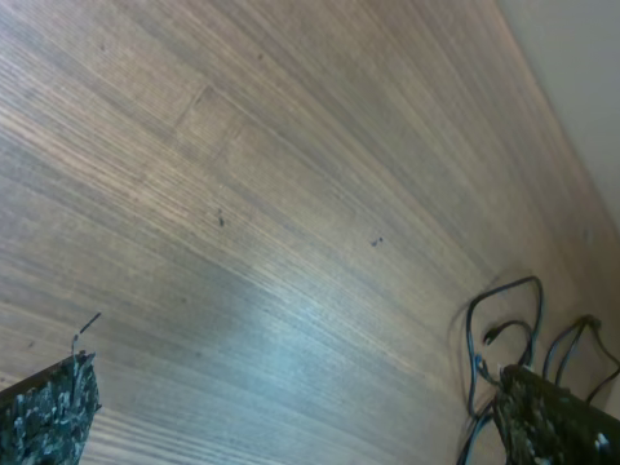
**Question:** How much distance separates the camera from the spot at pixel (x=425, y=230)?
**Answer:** 439 millimetres

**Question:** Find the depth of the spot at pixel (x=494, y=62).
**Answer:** 462 millimetres

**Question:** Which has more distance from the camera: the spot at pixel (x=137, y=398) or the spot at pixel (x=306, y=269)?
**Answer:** The spot at pixel (x=306, y=269)

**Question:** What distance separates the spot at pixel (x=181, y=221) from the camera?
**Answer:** 292 millimetres

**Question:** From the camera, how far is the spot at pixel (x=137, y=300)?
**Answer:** 283 millimetres

